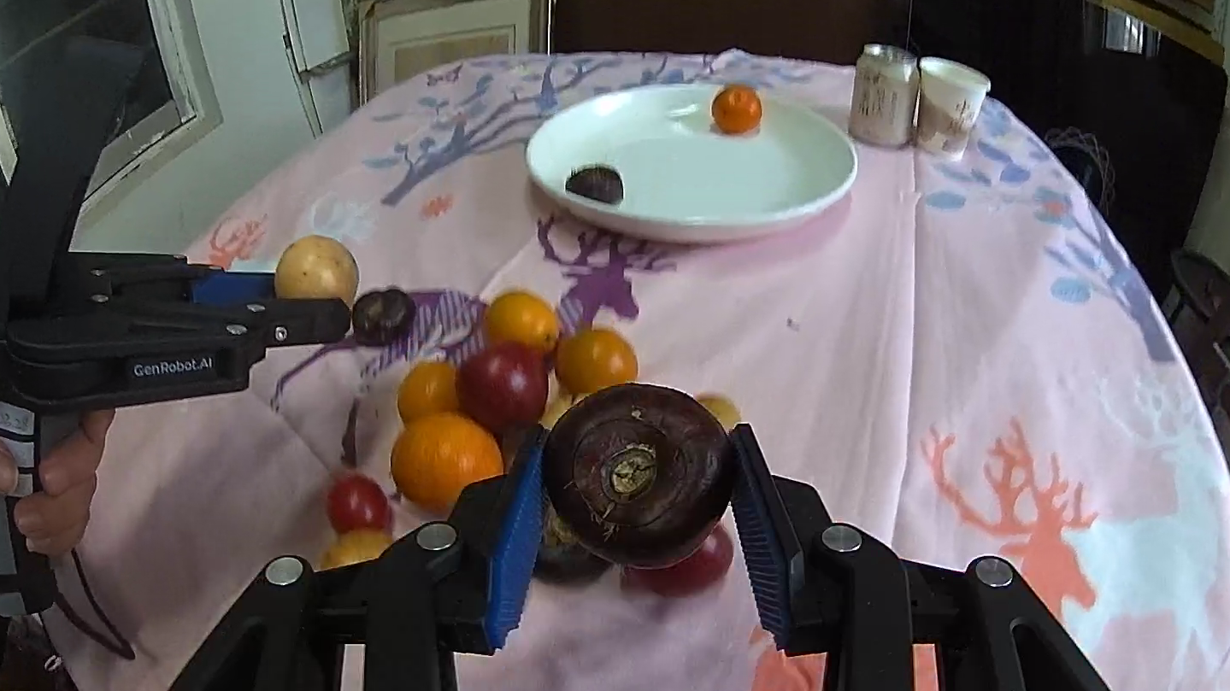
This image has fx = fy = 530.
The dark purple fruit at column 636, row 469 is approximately 4.0 cm in width.
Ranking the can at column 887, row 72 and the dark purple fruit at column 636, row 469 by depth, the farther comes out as the can.
